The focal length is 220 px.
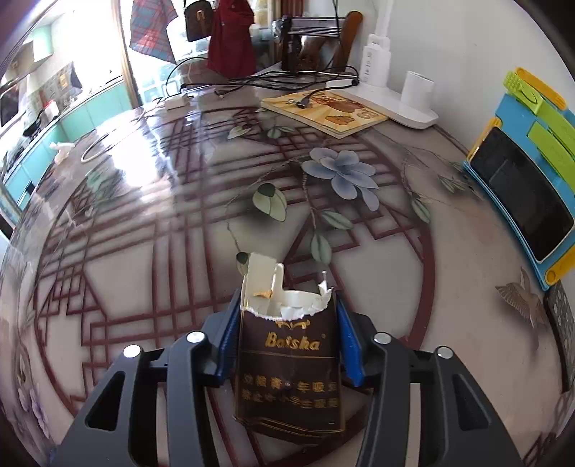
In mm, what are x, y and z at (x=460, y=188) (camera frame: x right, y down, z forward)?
(205, -64, 199)

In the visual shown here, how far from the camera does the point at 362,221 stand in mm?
165

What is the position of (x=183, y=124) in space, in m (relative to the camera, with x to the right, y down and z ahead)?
(-0.161, -0.181, 0.276)

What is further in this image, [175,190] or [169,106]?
[169,106]

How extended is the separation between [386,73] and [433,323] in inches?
17.49

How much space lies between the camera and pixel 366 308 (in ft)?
0.413

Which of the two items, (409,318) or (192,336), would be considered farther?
(409,318)

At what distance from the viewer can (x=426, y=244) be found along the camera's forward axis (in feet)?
0.502

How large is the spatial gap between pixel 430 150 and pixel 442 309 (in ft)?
0.759

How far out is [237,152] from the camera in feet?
0.719

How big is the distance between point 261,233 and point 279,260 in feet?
0.085

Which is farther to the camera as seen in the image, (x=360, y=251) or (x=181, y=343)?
(x=360, y=251)

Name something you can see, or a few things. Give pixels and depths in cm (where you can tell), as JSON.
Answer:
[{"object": "table", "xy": [151, 201], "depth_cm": 17.9}, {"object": "blue tablet case", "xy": [521, 186]}, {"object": "yellow book", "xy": [323, 111], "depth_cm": 27.2}, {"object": "torn-open dark brown cigarette pack", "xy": [289, 363], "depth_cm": 8.4}]

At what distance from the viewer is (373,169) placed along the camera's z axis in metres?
0.205

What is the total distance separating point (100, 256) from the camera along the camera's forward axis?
14.3cm

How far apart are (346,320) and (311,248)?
67 millimetres

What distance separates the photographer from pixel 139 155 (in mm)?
233

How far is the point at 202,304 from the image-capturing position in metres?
0.126
